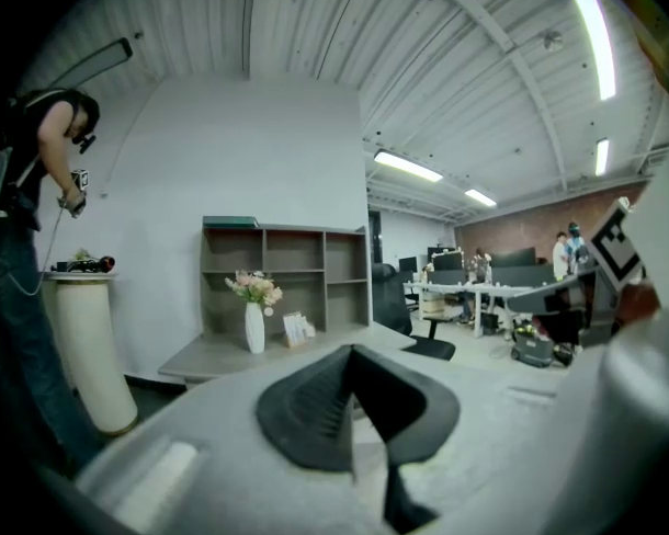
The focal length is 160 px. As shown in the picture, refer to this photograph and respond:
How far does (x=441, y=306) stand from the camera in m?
2.812

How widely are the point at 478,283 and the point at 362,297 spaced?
2149mm

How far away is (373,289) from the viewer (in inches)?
55.47

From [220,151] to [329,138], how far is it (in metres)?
0.742

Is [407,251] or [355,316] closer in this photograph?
[355,316]

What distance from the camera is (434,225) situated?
438.5 cm

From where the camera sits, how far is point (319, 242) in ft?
3.219

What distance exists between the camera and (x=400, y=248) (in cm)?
404.9

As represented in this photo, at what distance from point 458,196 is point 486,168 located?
119.5 centimetres

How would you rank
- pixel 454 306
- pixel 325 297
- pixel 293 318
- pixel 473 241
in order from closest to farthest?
pixel 293 318, pixel 325 297, pixel 454 306, pixel 473 241

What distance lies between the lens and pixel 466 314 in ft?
7.567

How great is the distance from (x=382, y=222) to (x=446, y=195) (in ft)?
5.566

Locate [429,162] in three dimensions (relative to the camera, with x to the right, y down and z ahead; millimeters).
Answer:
(1569, -1762, 2239)

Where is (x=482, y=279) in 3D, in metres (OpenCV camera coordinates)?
(2.161, 0.181, 1.924)

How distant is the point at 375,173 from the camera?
2.663m

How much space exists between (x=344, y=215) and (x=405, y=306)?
0.974 m

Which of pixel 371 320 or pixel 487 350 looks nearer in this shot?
pixel 371 320

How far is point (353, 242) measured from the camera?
1051 mm

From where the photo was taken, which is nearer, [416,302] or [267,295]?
[267,295]

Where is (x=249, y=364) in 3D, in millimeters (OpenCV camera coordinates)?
(-302, 342, 507)

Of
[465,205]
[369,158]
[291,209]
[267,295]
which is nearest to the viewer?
[267,295]

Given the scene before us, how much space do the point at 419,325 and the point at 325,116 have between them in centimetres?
318.4

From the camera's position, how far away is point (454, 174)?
2.444 meters
